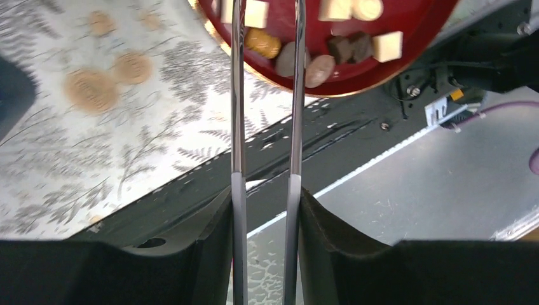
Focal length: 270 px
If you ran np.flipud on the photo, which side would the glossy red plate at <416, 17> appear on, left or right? right
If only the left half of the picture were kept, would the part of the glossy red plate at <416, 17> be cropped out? yes
